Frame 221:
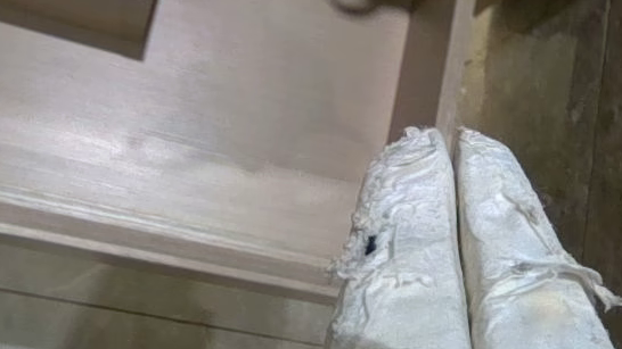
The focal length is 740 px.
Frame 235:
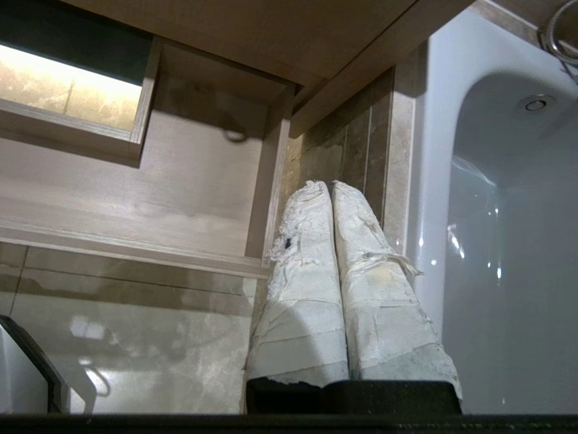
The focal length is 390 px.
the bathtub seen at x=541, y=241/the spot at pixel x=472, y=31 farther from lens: the bathtub seen at x=541, y=241
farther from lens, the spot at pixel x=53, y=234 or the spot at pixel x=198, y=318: the spot at pixel x=198, y=318
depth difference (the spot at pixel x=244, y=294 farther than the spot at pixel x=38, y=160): 38 centimeters
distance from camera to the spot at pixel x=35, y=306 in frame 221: 87 centimeters
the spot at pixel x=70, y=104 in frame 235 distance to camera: 77 centimeters
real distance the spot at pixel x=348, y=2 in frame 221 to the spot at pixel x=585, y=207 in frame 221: 33 centimeters
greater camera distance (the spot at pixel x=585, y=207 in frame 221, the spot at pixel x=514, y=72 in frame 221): the spot at pixel x=514, y=72 in frame 221
